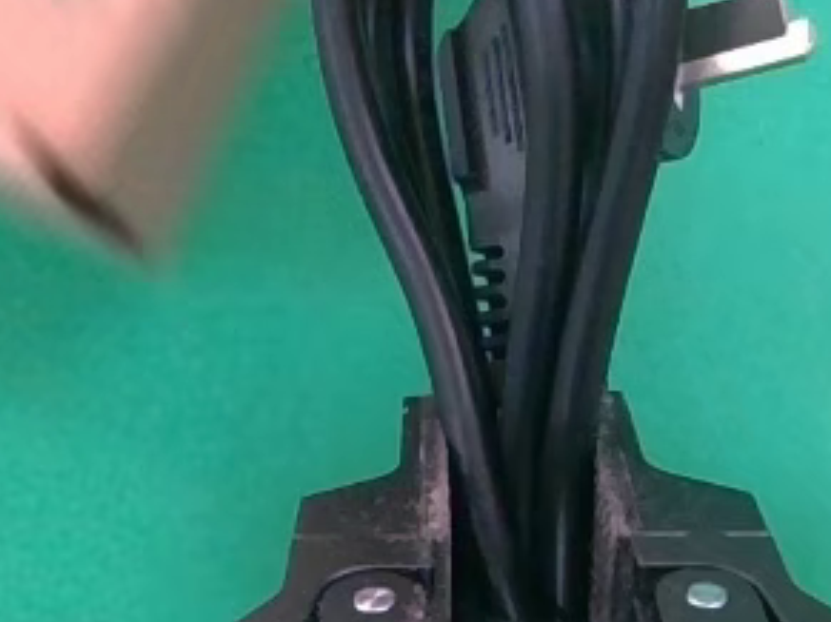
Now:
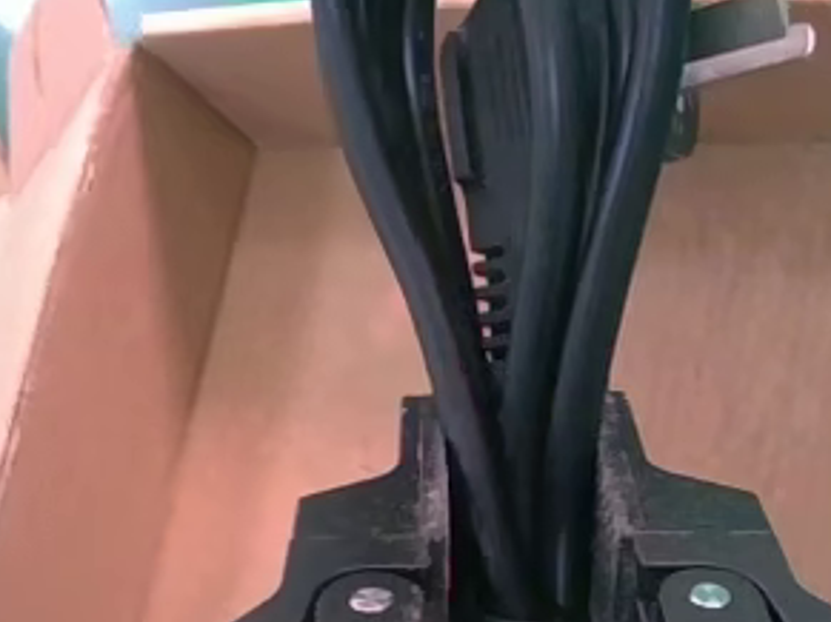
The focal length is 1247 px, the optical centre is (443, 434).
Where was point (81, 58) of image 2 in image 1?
out of view
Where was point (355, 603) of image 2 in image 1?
on the gripper
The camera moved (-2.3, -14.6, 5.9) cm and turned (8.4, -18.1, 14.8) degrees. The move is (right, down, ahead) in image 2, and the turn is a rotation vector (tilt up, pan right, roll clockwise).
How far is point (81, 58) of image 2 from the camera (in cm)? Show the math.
Same point in image 1: out of view, so can't triangulate
Depth ~ 31.8 cm
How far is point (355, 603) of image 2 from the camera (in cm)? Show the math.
Same point in image 1: it moves with the camera, so can't triangulate
Depth ~ 12.0 cm
